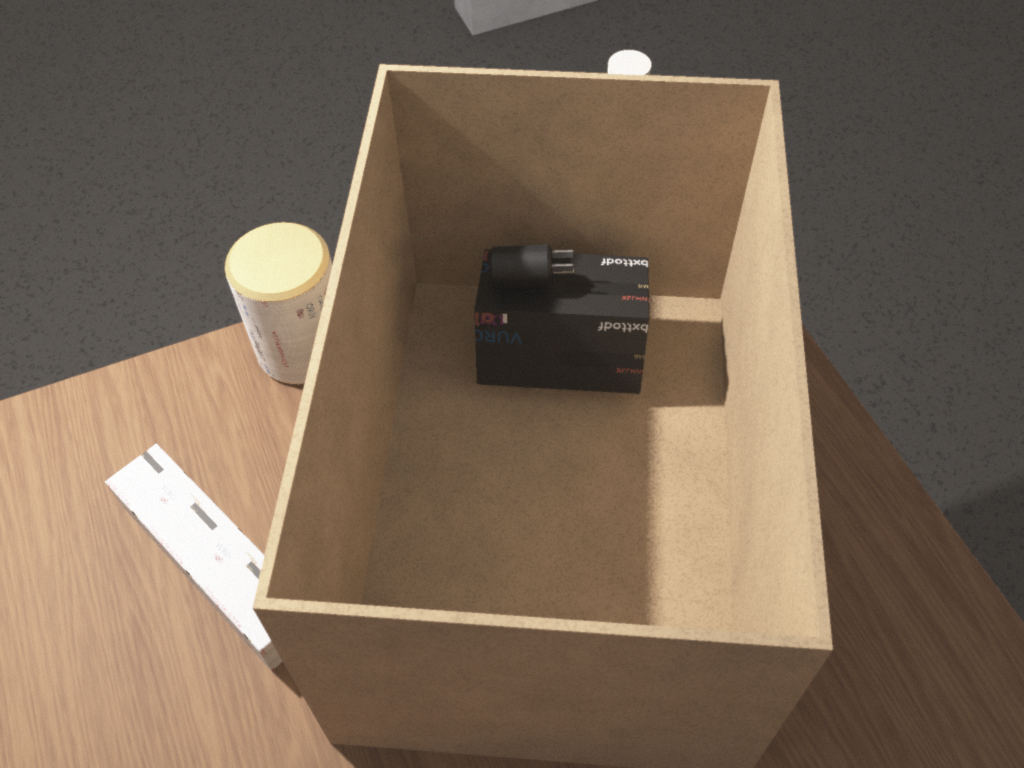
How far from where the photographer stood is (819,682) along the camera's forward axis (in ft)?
2.198

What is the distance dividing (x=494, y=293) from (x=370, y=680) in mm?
305

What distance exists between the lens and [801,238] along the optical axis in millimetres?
1814

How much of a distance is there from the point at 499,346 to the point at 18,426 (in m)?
0.373

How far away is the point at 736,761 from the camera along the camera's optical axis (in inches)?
24.11

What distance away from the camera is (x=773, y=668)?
0.481 m

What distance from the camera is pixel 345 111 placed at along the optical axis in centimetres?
202.0

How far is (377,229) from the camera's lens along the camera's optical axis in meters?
0.683

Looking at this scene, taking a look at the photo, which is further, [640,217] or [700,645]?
[640,217]

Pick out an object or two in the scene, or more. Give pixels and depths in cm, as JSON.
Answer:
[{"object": "charger", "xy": [526, 266], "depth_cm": 72.4}, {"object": "can", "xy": [280, 294], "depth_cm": 72.0}]

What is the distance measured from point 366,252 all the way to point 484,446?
7.45 inches

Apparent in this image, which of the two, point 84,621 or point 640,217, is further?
point 640,217

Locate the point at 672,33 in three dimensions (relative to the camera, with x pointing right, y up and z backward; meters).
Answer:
(0.331, 0.722, -2.138)

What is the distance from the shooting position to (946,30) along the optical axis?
2.129 m

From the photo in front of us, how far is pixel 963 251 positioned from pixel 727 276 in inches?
45.77

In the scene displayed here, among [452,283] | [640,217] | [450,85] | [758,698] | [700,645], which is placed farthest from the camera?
[452,283]

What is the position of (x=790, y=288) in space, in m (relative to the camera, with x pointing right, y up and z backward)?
(0.153, 0.053, -0.572)

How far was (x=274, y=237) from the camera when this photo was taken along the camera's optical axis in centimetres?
74.8
